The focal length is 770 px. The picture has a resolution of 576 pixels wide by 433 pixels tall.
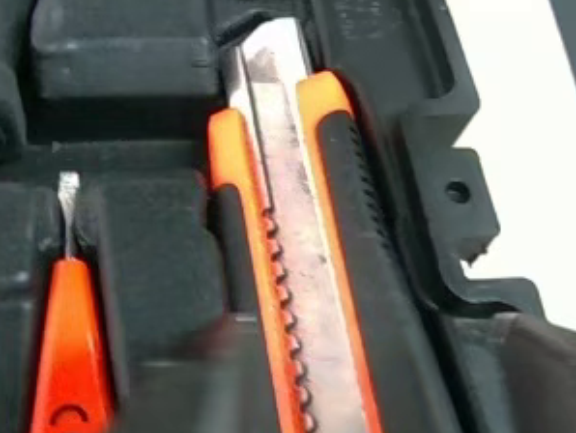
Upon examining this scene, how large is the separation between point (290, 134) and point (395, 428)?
0.200ft

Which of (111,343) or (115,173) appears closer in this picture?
(111,343)

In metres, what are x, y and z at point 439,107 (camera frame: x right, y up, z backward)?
(0.029, 0.021, -0.149)

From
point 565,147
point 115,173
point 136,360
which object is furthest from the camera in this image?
point 565,147

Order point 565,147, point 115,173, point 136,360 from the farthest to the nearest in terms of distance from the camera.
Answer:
point 565,147, point 115,173, point 136,360

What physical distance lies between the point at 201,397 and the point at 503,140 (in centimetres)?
11.6

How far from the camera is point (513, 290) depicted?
0.426 feet

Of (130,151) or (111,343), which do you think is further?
(130,151)

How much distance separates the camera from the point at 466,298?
128 mm

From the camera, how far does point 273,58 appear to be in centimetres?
15.9

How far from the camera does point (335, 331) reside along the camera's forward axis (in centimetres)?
12.9

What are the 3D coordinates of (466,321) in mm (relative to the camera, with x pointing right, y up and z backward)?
(31, -18, -129)

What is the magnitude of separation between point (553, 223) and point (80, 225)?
102 millimetres

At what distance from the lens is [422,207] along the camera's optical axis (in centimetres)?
13.7

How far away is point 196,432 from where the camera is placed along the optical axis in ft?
0.258

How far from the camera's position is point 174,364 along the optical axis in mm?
101

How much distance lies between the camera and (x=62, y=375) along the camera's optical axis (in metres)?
0.116

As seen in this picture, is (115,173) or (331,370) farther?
(115,173)

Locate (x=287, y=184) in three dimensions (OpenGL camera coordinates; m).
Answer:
(0.000, 0.006, -0.144)

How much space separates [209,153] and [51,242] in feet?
0.117

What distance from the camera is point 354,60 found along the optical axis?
6.24 inches

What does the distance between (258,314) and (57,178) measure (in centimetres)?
4.9
